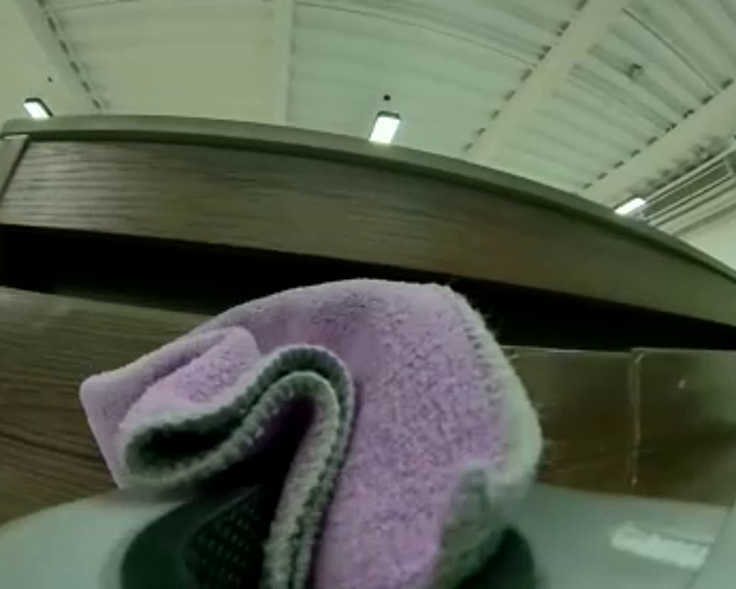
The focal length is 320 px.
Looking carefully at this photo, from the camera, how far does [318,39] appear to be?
198.0 centimetres

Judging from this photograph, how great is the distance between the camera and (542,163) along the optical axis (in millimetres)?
3297

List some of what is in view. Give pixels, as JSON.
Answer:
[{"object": "cloth", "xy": [331, 438]}]

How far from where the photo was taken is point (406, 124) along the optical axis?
2893 millimetres

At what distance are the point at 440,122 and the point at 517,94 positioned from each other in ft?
2.40

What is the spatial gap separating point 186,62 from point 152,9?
535mm

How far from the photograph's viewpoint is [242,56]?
81.09 inches

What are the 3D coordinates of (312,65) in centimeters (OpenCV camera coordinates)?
(-37.4, -181.1, 219.6)

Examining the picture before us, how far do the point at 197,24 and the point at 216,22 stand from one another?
151mm

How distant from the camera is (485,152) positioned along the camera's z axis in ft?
9.77

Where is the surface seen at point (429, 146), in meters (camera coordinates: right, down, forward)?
(0.667, -1.513, 3.184)

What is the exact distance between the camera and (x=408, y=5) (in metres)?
1.75

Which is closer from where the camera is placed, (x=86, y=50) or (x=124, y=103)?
(x=86, y=50)

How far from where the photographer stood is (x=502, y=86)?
7.868 feet

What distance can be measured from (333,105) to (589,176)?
302.5 cm

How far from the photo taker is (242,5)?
64.63 inches
